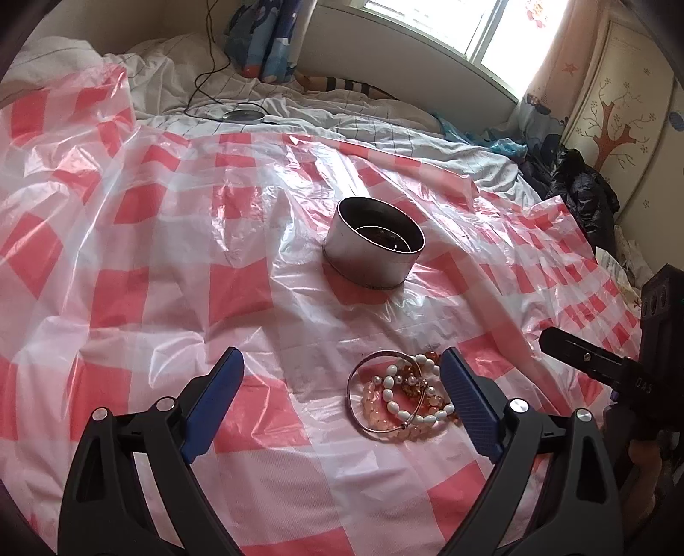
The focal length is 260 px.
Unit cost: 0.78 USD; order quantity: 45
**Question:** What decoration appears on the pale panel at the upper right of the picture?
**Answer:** The panel bears a design of a reddish-brown tree with bare branches.

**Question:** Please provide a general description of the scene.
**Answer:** A black two-fingered gripper is positioned above a surface covered with a checked plastic sheet, on which a metallic cup and some beaded jewellery rest. Behind it are rumpled pale fabrics and a dark cable. A bright window with patterned curtains stands in the background.

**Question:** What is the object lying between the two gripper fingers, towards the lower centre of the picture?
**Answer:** It is a small pile of beaded jewellery with a thin metal ring.

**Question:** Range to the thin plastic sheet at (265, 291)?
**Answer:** 204 millimeters

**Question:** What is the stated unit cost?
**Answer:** 0.78 USD

